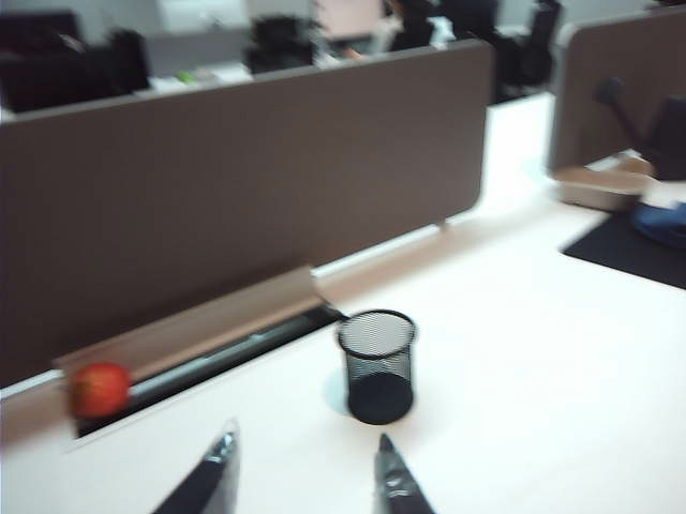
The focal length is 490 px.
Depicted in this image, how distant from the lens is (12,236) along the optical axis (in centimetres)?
56.5

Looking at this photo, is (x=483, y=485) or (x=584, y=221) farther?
(x=584, y=221)

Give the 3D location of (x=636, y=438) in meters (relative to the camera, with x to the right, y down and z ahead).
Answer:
(0.289, 0.184, 0.498)

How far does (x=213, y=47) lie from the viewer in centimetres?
430.0

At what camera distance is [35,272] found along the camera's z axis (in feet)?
1.945

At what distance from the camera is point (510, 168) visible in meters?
1.269

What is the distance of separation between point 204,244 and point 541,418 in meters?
0.491

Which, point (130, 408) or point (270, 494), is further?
point (130, 408)

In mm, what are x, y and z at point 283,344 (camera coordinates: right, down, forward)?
(-98, 123, 693)

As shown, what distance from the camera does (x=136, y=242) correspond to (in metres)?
0.646

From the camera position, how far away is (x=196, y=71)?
4.260 meters

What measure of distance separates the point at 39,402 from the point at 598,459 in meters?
0.663

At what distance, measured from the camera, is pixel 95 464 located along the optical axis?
20.92 inches

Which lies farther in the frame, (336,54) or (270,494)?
(336,54)

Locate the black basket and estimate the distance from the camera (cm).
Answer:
(376, 363), 50.5 cm

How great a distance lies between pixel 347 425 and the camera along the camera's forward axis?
547mm

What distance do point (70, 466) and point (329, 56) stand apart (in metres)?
4.234

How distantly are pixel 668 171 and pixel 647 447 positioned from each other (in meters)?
0.822
